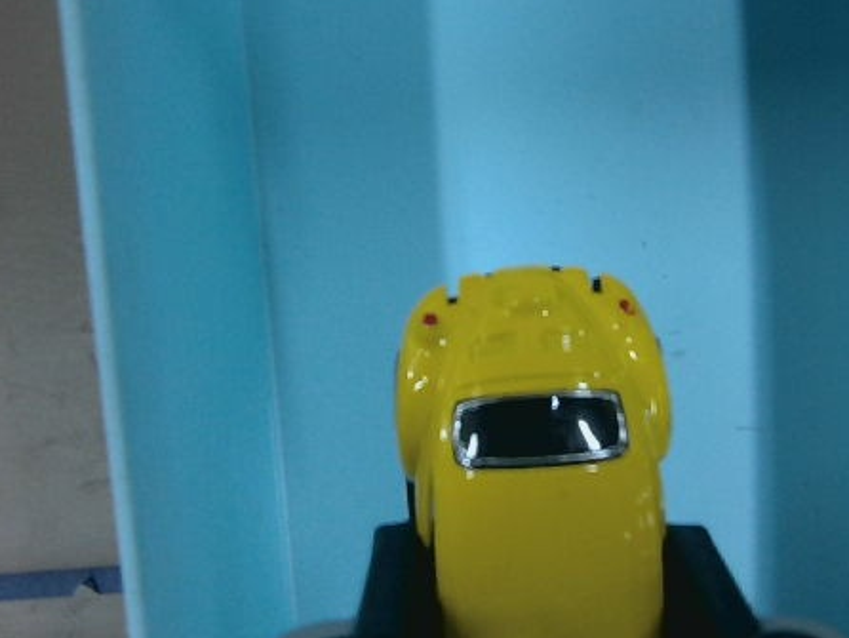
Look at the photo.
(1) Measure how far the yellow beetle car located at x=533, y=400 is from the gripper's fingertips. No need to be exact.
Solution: 2 in.
